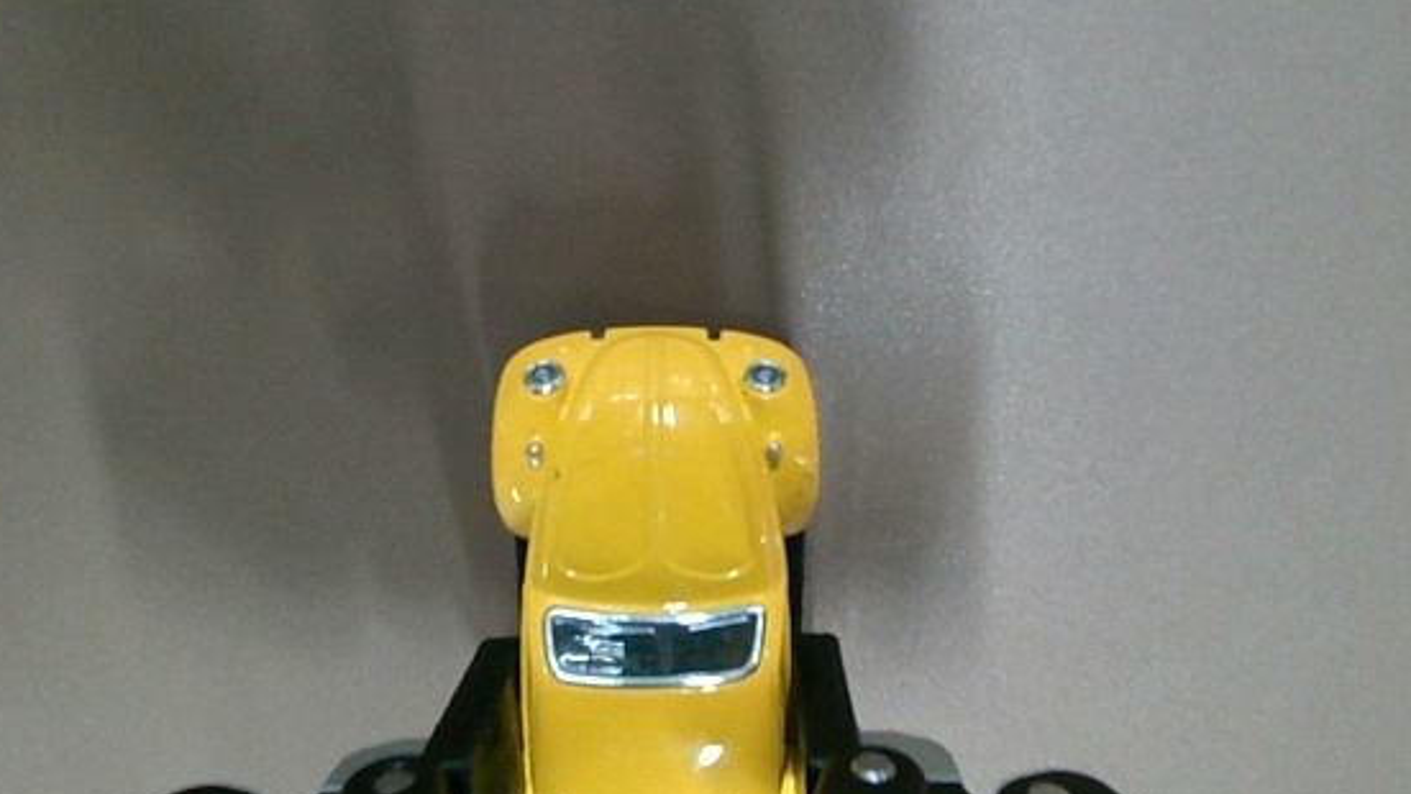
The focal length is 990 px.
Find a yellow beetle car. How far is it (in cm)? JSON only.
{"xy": [654, 446], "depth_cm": 13.0}
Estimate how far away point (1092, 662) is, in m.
0.17
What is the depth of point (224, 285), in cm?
14.8
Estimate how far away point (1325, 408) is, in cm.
15.6
